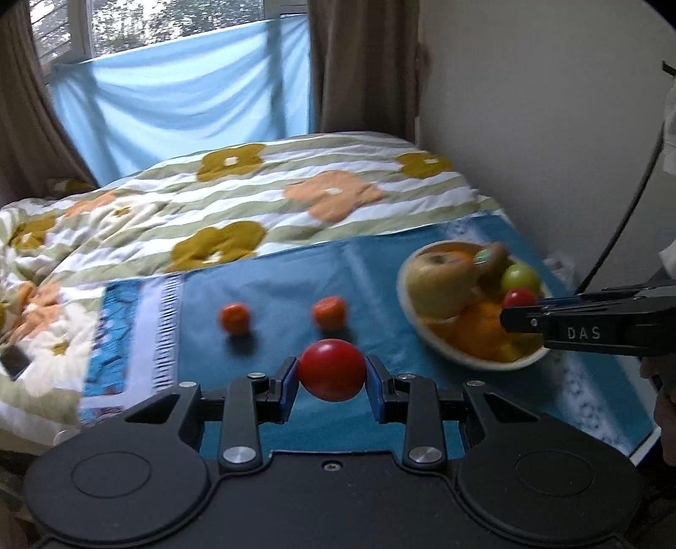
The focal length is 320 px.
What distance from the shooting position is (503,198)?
102.4 cm

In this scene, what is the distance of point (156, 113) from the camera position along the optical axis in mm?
1171

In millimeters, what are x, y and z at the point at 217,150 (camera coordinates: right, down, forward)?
(-473, -589, 1145)

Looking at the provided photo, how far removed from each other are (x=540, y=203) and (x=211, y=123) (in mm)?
1477

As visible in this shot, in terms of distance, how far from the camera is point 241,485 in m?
0.053

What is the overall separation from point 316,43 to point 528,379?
150.4 centimetres

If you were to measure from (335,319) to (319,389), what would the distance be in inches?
7.57

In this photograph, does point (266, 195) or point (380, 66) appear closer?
point (266, 195)

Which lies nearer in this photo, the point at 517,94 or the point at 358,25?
the point at 517,94

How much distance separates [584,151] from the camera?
61.3 centimetres

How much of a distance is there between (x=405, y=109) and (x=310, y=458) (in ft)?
5.365

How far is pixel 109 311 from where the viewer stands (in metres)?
0.356

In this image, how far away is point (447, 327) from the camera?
0.996ft

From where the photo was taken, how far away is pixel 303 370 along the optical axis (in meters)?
0.140

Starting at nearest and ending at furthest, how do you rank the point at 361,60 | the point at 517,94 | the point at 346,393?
the point at 346,393 → the point at 517,94 → the point at 361,60

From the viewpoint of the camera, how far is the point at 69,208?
2.898 ft

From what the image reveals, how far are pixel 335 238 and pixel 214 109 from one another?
1.077 metres

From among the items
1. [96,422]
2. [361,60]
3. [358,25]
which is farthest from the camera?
[361,60]

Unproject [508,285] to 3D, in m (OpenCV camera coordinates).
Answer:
(0.212, -0.010, 0.340)

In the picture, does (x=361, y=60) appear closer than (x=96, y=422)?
No

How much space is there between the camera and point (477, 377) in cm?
29.5

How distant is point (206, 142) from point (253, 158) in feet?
1.683

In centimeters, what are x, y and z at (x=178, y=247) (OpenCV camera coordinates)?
(-41.0, -12.3, 76.4)
